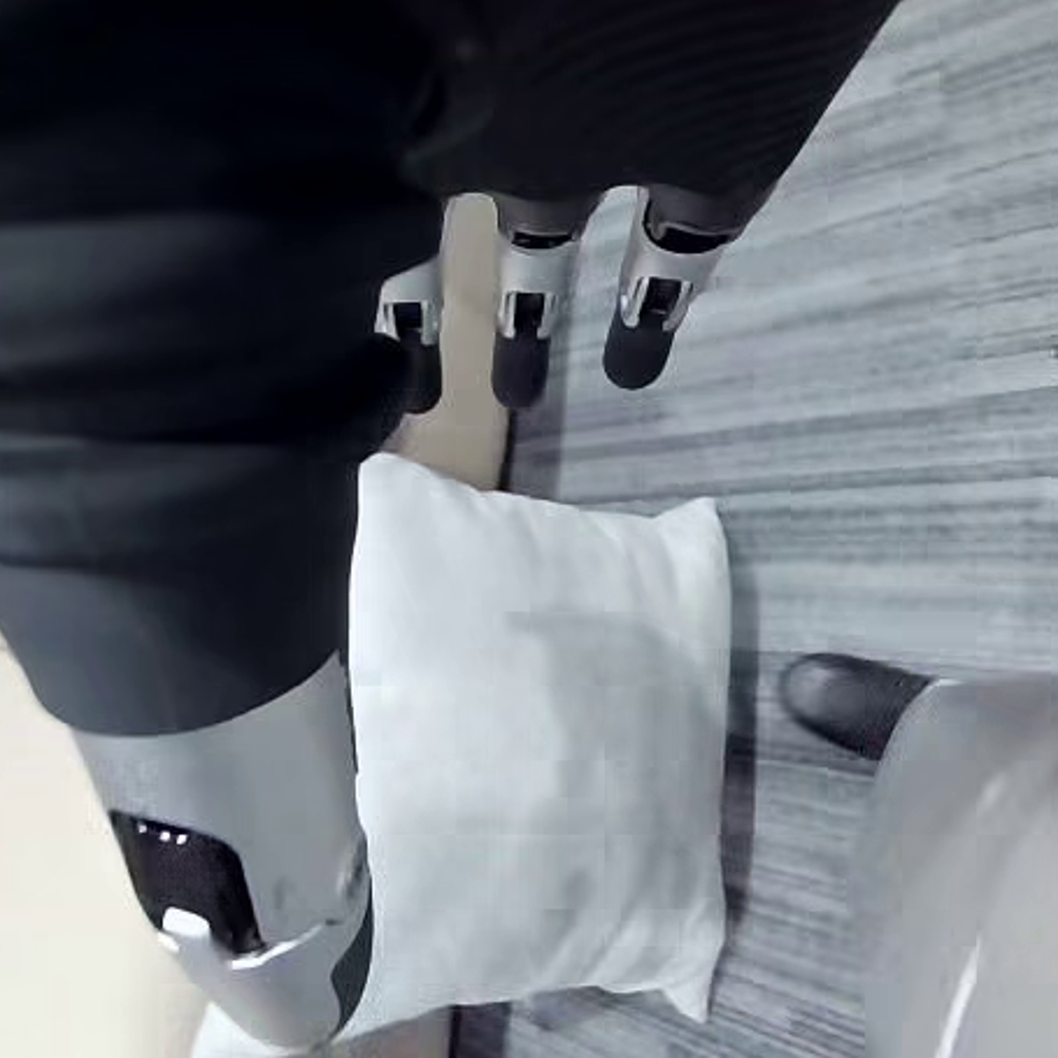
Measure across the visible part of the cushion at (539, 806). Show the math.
Actual size ≈ 34.6 cm
Edge pixels: (539, 503), (539, 991)
Apparent size = 991 - 503 = 488 px
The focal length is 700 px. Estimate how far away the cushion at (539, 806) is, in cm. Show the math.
Distance = focal length * actual size / apparent size = 700 * 34.6 / 488 = 49.6 cm
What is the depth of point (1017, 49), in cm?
57.8
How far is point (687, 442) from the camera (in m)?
0.68
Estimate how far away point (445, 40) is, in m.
0.05
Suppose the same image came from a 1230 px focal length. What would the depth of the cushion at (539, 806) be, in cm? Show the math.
Distance = focal length * actual size / apparent size = 1230 * 34.6 / 488 = 87.2 cm
